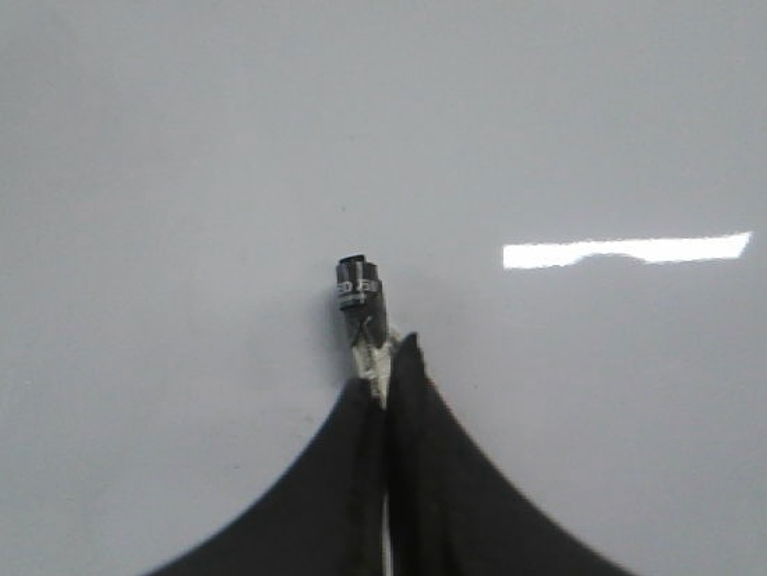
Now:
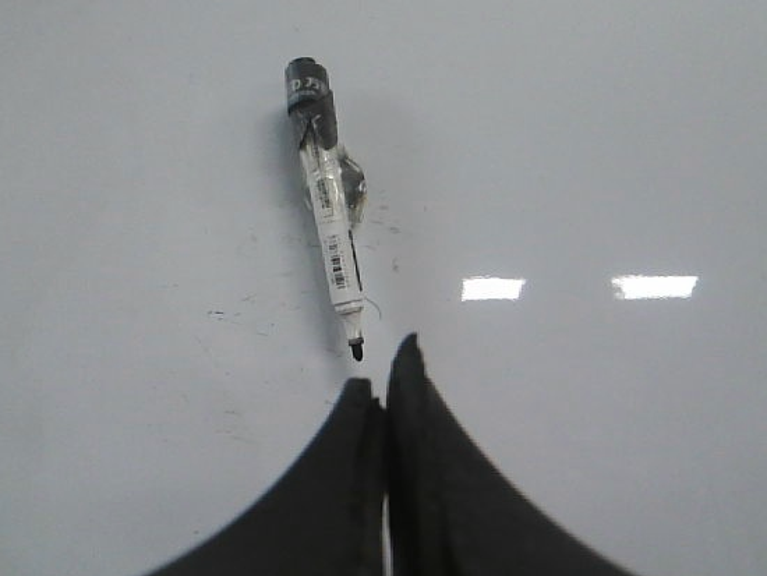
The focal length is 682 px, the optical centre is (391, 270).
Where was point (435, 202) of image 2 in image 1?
[486, 381]
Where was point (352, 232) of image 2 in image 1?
hidden
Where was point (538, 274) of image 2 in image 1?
[591, 453]
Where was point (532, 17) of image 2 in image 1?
[577, 190]
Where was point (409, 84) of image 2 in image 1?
[456, 261]
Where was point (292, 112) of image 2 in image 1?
[344, 310]
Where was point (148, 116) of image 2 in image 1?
[205, 300]
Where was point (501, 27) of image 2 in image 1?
[546, 201]
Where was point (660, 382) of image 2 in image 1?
[714, 562]
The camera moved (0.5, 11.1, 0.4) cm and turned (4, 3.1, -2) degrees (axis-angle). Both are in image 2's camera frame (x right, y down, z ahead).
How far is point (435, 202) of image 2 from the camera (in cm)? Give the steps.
Same point in image 1: (486, 381)
Lens distortion: small
Corrected for the turn = (486, 381) rotated by (-4, -3.1, 2) degrees = (445, 432)
Shift in y = 432 - 202 = 230 px
Pixels from centre = 432 - 270 = 162 px
Depth = (focal length × move down - pixels from centre × move ahead) / shift = (682 × 11.1 - 162 × 0.4) / 230 = (7570.2 - 64.8) / 230 = 7505.4 / 230 = 32.6 cm
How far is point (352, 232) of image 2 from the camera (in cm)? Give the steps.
Same point in image 1: hidden, so can't triangulate
Estimated depth ≈ 32.7 cm
